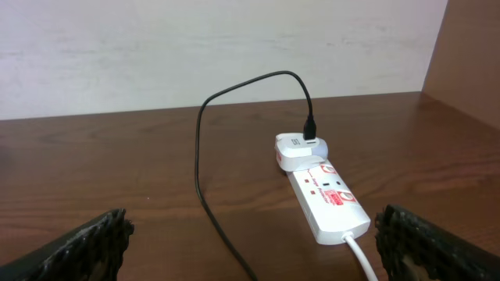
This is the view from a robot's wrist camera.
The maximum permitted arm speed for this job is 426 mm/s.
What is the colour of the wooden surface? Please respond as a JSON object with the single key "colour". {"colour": "brown"}
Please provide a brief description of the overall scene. A white electrical device with a cord rests on a brown wooden surface in front of a pale wall. A black cable curves across the surface and connects to the top of the device. Dark gripper parts are visible at the lower left and right edges of the view.
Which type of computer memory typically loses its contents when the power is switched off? Random-access memory (RAM).
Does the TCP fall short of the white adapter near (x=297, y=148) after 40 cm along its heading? No
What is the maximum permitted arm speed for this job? The maximum permitted arm speed is 426 mm/s.
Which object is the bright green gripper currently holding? The gripper is black and holds nothing.
